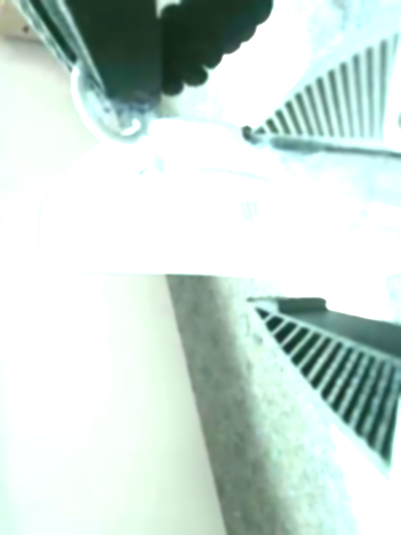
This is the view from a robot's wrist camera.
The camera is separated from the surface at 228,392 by 454 millimeters.
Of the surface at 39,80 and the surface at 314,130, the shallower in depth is the surface at 314,130.
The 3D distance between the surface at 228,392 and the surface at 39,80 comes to 451 millimeters.
